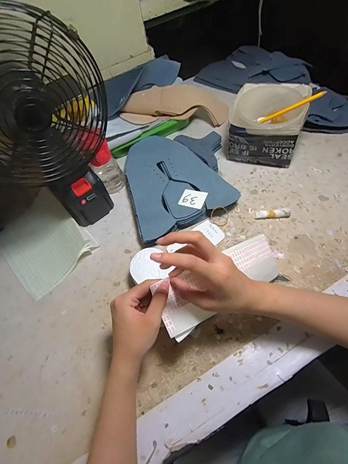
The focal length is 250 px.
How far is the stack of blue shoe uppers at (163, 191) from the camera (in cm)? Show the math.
Edge pixels: (139, 236), (238, 191)
Real size ≈ 22.4 cm
Size in pixels = √((238 − 139)² + (236 − 191)²) = 109 px
Depth = focal length × real size ÷ size in pixels = 250 × 22.4 ÷ 109 = 51.4 cm
